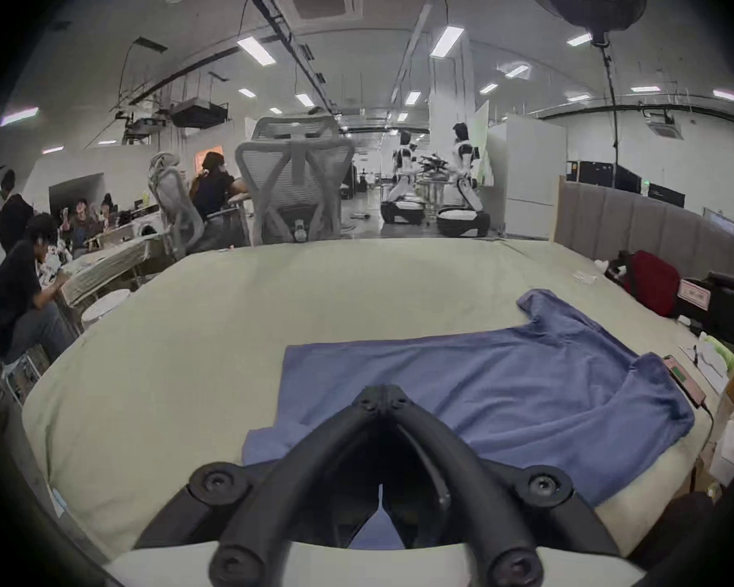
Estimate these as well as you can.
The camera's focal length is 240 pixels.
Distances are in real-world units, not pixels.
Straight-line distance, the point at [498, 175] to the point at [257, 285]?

Measured in 3D, the distance from the point at [498, 175] to the point at [257, 285] is 3448 mm.

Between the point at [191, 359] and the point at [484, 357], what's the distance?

The distance from the point at [191, 359] to the point at [484, 357] is 506 mm.

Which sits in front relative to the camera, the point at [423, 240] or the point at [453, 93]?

Comparing the point at [423, 240] with the point at [453, 93], the nearer to the camera is the point at [423, 240].

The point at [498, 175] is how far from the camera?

Along the camera's viewing axis, the point at [498, 175] is 2724 mm out.

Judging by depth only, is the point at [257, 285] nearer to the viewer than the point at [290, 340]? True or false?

false

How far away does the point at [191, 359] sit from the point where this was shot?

From the lens, the point at [191, 359] is about 346 mm away.

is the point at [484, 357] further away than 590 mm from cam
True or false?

false

